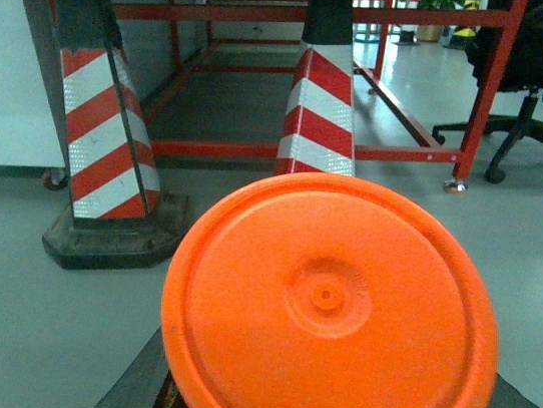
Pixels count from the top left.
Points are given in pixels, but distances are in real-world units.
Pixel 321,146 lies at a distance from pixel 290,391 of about 99 centimetres.
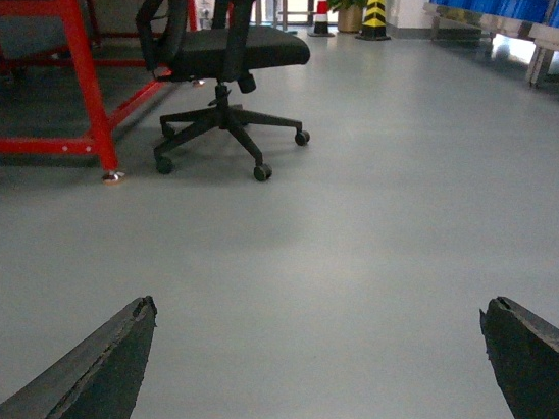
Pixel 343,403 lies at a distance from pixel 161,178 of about 105 centimetres.
